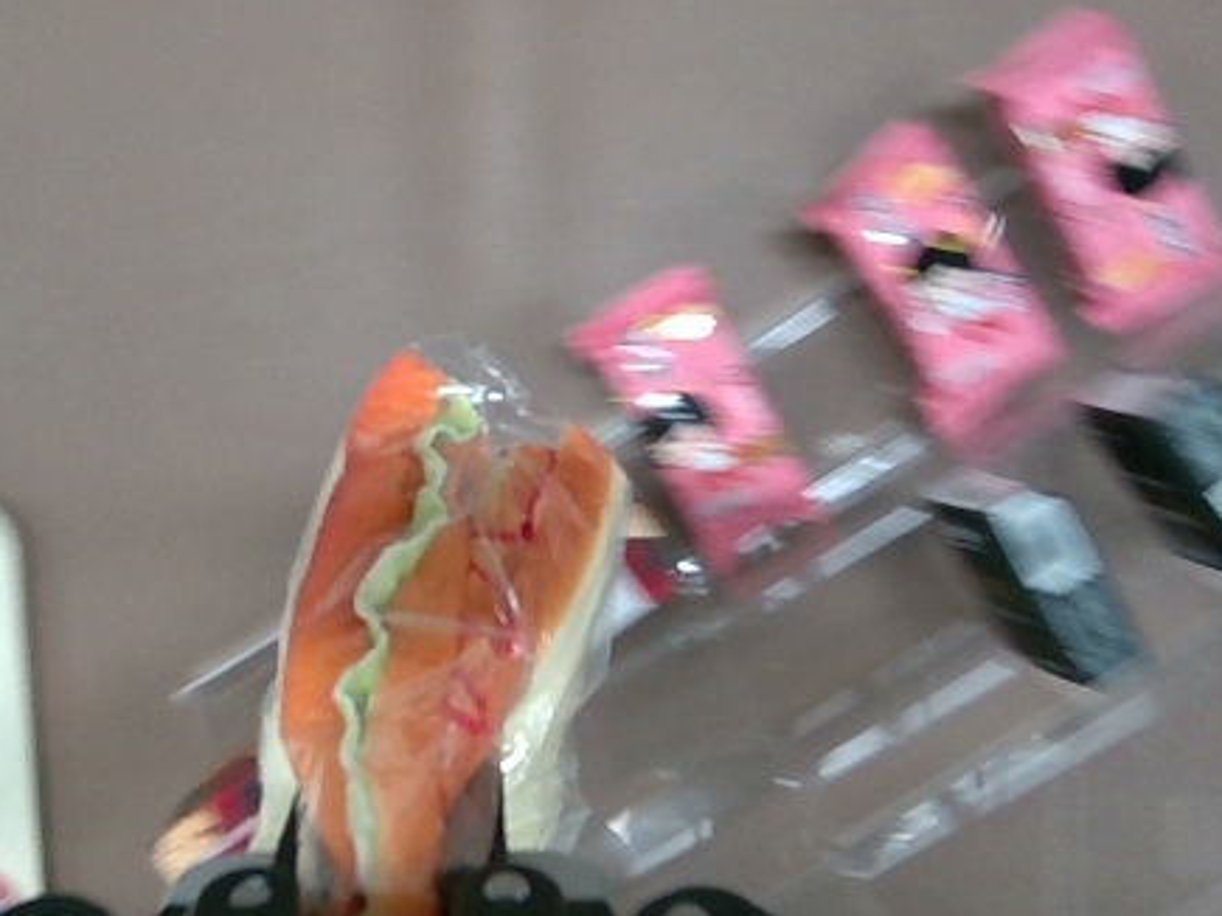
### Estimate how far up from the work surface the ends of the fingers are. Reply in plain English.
The tips are 37.2 centimetres up.

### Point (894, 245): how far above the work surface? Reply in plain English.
Its height is 6.7 centimetres.

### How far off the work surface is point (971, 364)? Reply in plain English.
It's 6.7 centimetres up.

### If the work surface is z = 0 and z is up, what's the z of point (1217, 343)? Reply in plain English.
Its height is 0.0 centimetres.

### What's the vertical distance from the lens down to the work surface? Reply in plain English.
The camera is at 52.3 centimetres.

